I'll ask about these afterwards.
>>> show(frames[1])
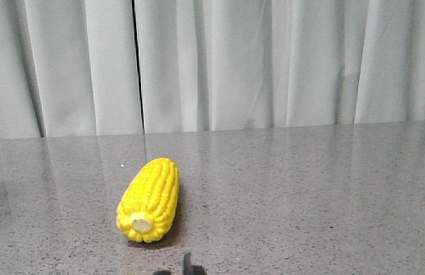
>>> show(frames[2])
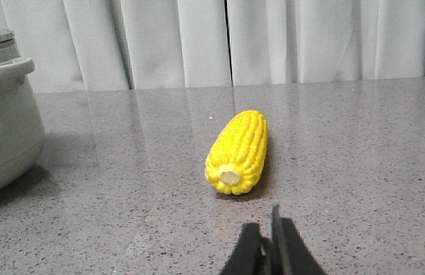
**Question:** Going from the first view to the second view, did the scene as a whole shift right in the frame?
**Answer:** yes

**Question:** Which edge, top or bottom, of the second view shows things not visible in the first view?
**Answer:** bottom

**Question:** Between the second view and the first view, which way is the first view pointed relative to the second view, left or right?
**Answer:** right

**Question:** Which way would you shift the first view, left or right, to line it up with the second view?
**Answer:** right

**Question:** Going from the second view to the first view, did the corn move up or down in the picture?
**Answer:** down

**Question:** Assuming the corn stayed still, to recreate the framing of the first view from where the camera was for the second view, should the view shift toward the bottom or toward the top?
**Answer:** toward the top

